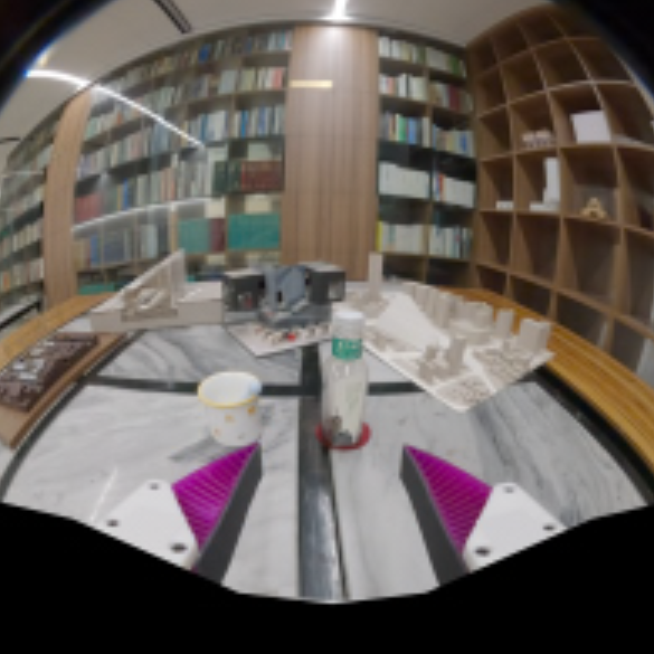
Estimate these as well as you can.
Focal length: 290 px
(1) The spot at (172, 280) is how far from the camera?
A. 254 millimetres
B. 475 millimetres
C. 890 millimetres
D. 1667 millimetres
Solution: C. 890 millimetres
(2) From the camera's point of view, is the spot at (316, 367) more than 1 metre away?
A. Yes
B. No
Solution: B. No
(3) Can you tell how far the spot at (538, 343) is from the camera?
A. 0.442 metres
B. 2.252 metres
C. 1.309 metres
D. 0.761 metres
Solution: D. 0.761 metres
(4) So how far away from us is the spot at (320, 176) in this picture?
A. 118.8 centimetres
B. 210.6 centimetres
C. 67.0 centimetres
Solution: B. 210.6 centimetres
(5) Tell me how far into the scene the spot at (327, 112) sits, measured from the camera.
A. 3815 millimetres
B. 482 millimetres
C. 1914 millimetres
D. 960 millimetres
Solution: C. 1914 millimetres
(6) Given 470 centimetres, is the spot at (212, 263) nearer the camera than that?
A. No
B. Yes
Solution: B. Yes
